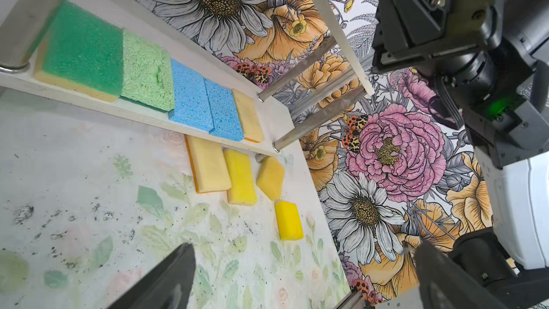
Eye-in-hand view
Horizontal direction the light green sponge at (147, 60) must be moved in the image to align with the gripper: right.
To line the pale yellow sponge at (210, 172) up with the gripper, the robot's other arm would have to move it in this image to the right.
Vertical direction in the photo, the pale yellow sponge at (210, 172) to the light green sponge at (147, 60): up.
